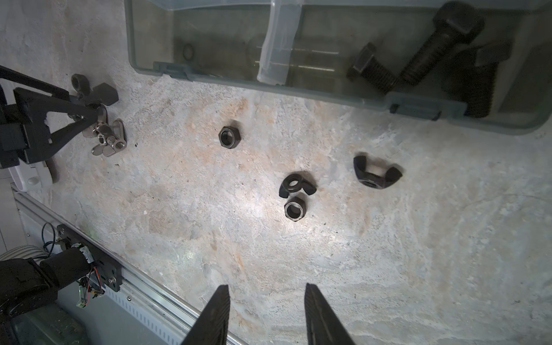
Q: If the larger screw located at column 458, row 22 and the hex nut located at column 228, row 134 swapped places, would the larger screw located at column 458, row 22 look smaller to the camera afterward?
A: Yes.
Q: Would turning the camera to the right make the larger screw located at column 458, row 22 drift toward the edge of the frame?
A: No.
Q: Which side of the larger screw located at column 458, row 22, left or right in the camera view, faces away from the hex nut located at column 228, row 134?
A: Right.
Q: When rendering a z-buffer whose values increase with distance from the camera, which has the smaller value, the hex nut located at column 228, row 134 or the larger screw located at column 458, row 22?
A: The larger screw.
